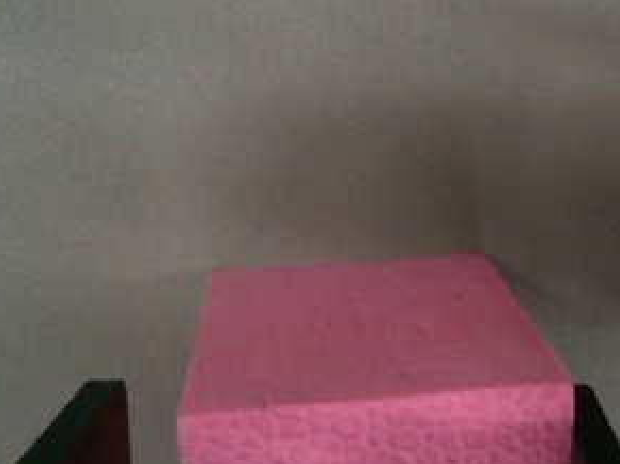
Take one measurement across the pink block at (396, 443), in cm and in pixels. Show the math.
Actual span ≈ 5.8 cm
Edges: (180, 443), (569, 443)
Span in pixels = 569 - 180 = 389 px
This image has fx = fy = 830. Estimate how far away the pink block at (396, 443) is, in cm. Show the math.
Distance = focal length × actual span / span in pixels = 830 × 5.8 / 389 = 12.4 cm
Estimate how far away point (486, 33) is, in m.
0.17
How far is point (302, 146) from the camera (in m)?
0.17
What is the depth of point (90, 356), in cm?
17.2
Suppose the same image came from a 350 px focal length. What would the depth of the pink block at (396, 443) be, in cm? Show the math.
Distance = focal length × actual span / span in pixels = 350 × 5.8 / 389 = 5.2 cm
